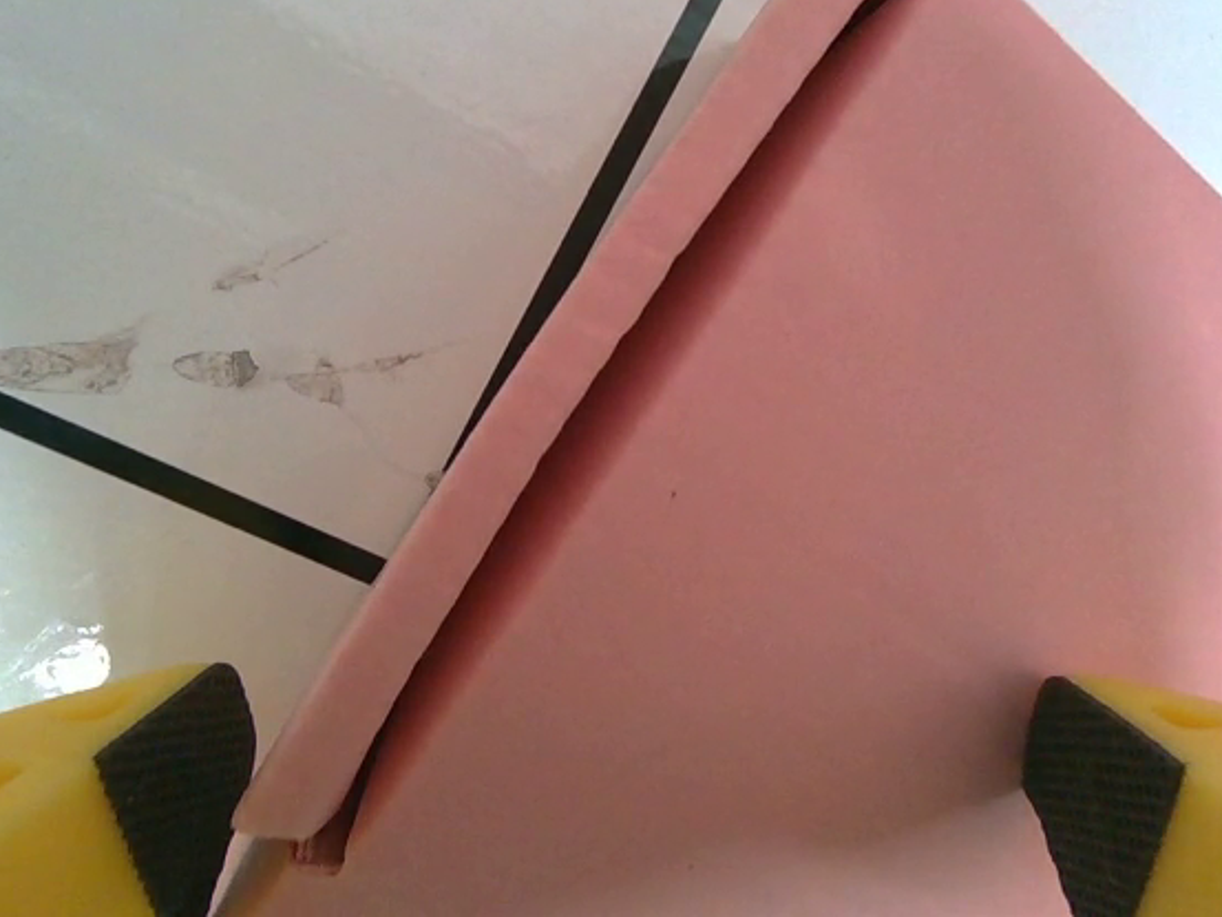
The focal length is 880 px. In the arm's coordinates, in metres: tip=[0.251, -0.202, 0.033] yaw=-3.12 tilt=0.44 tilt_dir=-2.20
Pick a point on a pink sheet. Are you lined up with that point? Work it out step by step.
Pink sheet: at (964, 420)
Spot straight below the gripper: (641, 709)
Gap right in the image ≈ 0.037 m
Gap up in the image ≈ 0.030 m
Image right, in the arm's axes = (cos(yaw), sin(yaw)) = (cos(-3.12), sin(-3.12)) = (-1.000, -0.022)
Image up, in the arm's axes = (-sin(yaw), cos(yaw)) = (0.022, -1.000)
Move = gap right * image right + gap up * image up = 0.037 * (-1.000, -0.022) + 0.030 * (0.022, -1.000) = (-0.036, -0.031) m
Target = tip + move = (0.251, -0.202) + (-0.036, -0.031) = (0.215, -0.233) m
Distance to move = sqrt((-0.036)^2 + (-0.031)^2) = 0.048 m
Lined up (within 0.02 m)? 0.048 >= 0.02, so no
